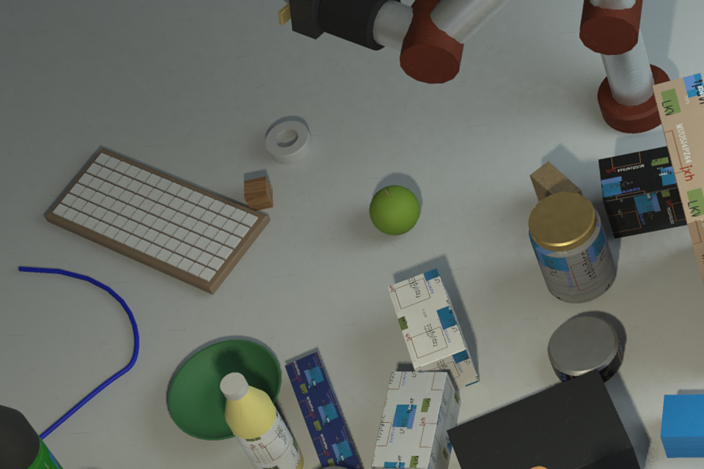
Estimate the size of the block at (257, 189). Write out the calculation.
True size ≈ 4.2 cm
Opposite edges: (255, 178), (261, 209)
Size in pixels = sqrt((261 - 255)^2 + (209 - 178)^2) = 32 px
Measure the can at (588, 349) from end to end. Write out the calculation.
True size ≈ 8.7 cm
Opposite edges: (548, 349), (621, 349)
Size in pixels = 621 - 548 = 73 px
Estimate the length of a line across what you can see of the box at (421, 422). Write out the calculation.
True size ≈ 8.2 cm
Opposite edges: (382, 415), (450, 428)
Size in pixels = sqrt((450 - 382)^2 + (428 - 415)^2) = 69 px
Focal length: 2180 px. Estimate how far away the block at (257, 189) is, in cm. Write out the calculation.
Distance from the camera = focal length * true size / size in pixels = 2180 * 4.2 / 32 = 286.1 cm
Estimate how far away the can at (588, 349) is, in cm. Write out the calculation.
Distance from the camera = focal length * true size / size in pixels = 2180 * 8.7 / 73 = 259.8 cm
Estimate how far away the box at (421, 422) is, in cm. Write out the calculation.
Distance from the camera = focal length * true size / size in pixels = 2180 * 8.2 / 69 = 259.1 cm
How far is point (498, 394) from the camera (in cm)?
260.3
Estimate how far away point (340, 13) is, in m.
2.63
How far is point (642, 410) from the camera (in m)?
2.53
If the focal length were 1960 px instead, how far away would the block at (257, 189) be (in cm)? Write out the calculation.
Distance from the camera = focal length * true size / size in pixels = 1960 * 4.2 / 32 = 257.2 cm
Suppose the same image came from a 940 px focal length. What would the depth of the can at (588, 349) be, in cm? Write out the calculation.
Distance from the camera = focal length * true size / size in pixels = 940 * 8.7 / 73 = 112.0 cm
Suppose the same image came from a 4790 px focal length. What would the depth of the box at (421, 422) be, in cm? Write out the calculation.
Distance from the camera = focal length * true size / size in pixels = 4790 * 8.2 / 69 = 569.2 cm
